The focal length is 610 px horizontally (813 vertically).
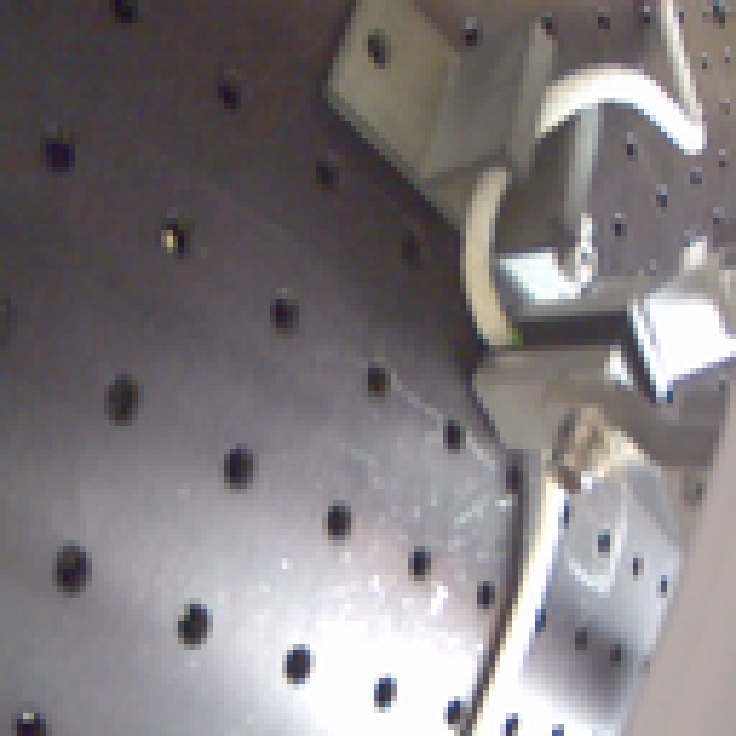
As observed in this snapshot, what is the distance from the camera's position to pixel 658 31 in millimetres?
206

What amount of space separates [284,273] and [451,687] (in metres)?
0.088

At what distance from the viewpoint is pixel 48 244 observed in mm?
92

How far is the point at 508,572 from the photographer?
0.511ft

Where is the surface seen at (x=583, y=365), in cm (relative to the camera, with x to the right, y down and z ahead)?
(4.1, -0.1, 11.3)

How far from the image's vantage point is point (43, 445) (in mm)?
92

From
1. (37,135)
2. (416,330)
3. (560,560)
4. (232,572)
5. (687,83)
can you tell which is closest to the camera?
(37,135)

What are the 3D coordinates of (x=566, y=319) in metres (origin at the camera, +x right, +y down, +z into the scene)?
(0.041, -0.009, 0.124)

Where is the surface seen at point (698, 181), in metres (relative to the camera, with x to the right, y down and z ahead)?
(0.137, -0.061, 0.225)

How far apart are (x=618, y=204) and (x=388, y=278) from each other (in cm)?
9.7

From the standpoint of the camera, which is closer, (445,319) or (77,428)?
(77,428)

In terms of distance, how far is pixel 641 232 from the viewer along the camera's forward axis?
194 mm

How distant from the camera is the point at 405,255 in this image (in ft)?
0.470

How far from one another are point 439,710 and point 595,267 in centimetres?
10.8

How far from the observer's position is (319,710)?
0.123 meters

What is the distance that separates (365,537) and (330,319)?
36 millimetres

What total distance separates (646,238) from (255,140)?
14.5 centimetres

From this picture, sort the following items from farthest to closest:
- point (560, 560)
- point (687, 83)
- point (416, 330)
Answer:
point (687, 83), point (560, 560), point (416, 330)

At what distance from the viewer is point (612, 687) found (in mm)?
190

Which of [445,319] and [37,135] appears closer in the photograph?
[37,135]

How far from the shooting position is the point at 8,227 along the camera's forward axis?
88 mm

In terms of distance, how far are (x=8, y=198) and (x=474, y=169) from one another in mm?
89

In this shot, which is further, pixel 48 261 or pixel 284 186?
pixel 284 186
